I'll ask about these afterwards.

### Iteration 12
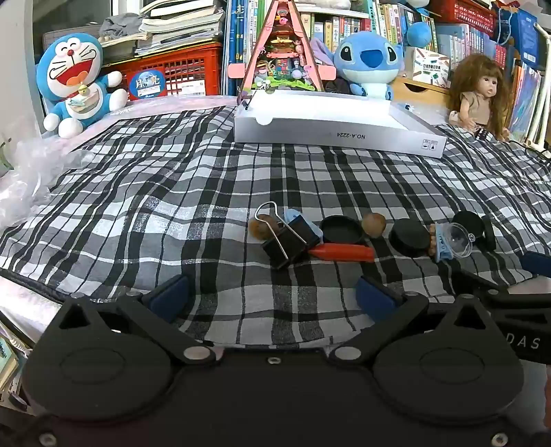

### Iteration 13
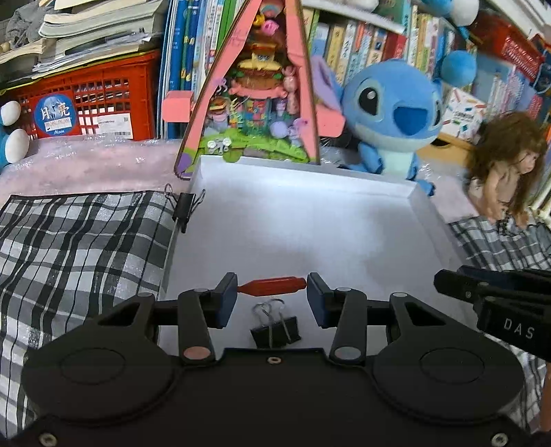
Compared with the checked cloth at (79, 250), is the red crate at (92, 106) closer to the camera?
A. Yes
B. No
B
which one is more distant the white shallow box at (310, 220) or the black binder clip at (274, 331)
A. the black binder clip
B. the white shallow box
B
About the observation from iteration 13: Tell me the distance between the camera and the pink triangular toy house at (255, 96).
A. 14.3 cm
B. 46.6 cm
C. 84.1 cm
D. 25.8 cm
D
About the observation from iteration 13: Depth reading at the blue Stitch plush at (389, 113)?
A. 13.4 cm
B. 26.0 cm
B
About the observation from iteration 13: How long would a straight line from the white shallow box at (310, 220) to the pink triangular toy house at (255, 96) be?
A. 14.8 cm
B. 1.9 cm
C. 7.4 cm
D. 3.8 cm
A
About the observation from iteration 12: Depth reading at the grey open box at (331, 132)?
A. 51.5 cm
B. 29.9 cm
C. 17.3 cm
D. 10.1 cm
B
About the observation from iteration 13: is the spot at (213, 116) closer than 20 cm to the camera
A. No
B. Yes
A
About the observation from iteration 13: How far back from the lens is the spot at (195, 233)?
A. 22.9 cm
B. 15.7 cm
A
